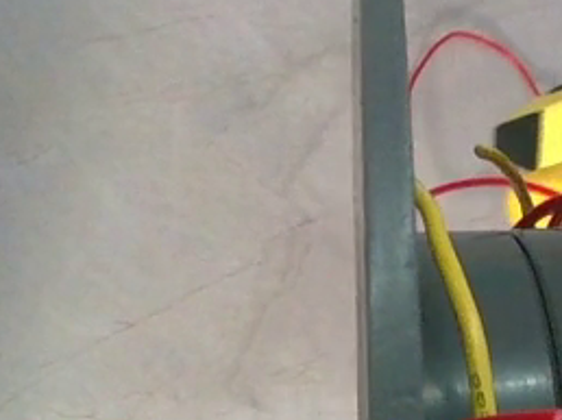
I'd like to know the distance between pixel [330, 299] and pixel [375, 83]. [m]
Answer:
0.341
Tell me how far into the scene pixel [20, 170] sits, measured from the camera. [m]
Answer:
0.367
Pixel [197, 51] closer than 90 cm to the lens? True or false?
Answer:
true
